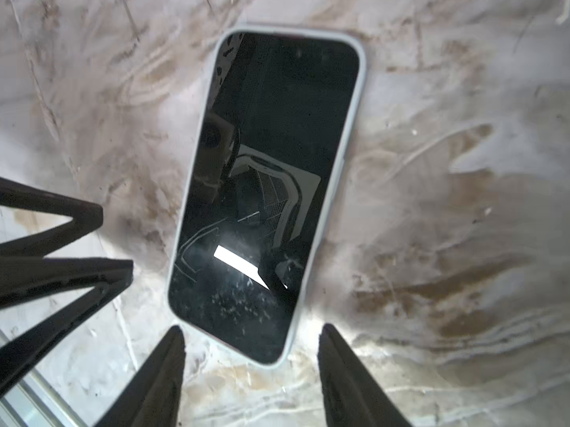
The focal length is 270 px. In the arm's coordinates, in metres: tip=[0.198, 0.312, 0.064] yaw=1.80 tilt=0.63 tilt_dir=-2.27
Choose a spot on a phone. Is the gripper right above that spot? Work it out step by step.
Phone: pixel (287, 76)
Where the gripper would land: (282, 298)
Gap right in the picture ≈ 0.004 m
Gap up in the picture ≈ 0.101 m
Picture right, in the arm's axes = (cos(yaw), sin(yaw)) = (cos(1.80), sin(1.80)) = (-0.227, 0.974)
Picture up, in the arm's axes = (-sin(yaw), cos(yaw)) = (-0.974, -0.227)
Move = gap right × picture right + gap up × picture up = 0.004 × (-0.227, 0.974) + 0.101 × (-0.974, -0.227) = (-0.099, -0.019) m
Goal = tip + move = (0.198, 0.312) + (-0.099, -0.019) = (0.099, 0.293) m
Distance to move = √((-0.099)² + (-0.019)²) = 0.101 m
Lined up (within 0.02 m)? 0.101 ≥ 0.02, so no
